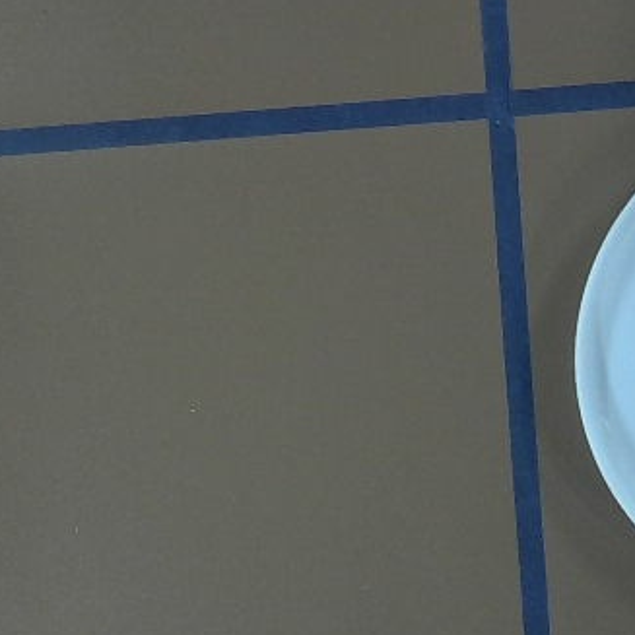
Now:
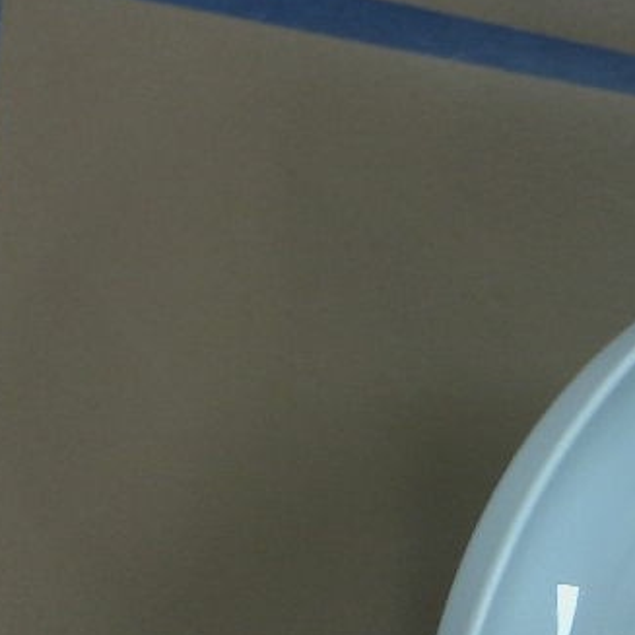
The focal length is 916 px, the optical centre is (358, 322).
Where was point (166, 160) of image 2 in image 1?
[608, 190]
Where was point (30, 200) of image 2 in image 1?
[544, 224]
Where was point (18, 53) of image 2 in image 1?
[528, 153]
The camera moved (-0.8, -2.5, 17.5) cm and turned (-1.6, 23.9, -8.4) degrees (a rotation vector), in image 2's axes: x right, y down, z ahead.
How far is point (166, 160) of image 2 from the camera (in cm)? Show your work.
In image 1: (608, 190)
Lens distortion: small
With the camera's turn undone = (608, 190) rotated by (1.6, -23.9, 8.4) degrees = (239, 177)
Disparity in x = 239 - 166 = 73 px
Pixels from centre = 239 - 358 = -119 px
Depth = (focal length · move right - pixels from centre · move ahead) / disparity = (916 · (-0.8) - (-119) · 17.5) / 73 = (-732.8 - (-2082.5)) / 73 = 1349.7 / 73 = 18.5 cm
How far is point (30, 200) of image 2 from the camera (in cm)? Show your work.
In image 1: (544, 224)
Lens distortion: small
With the camera's turn undone = (544, 224) rotated by (1.6, -23.9, 8.4) degrees = (172, 198)
Disparity in x = 172 - 30 = 142 px
Pixels from centre = 172 - 358 = -186 px
Depth = (focal length · move right - pixels from centre · move ahead) / disparity = (916 · (-0.8) - (-186) · 17.5) / 142 = (-732.8 - (-3255)) / 142 = 2522.2 / 142 = 17.8 cm
